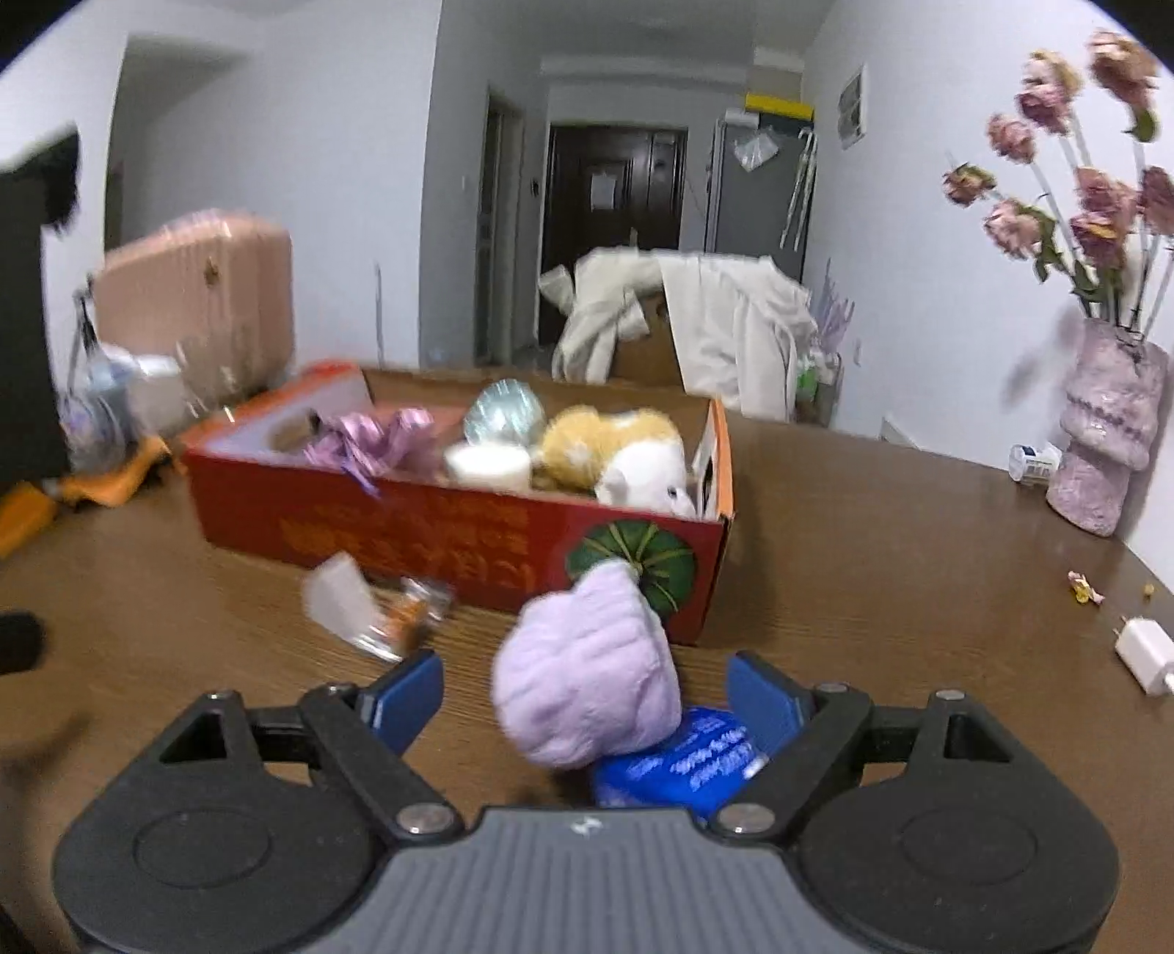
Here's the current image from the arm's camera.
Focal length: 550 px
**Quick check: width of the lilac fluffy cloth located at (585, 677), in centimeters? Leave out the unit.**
6.0

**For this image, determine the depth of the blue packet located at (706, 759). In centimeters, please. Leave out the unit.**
14.8

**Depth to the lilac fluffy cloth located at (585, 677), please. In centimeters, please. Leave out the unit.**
16.0

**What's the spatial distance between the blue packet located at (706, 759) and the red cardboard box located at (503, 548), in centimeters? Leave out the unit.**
14.0

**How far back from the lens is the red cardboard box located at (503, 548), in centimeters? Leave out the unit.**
25.1

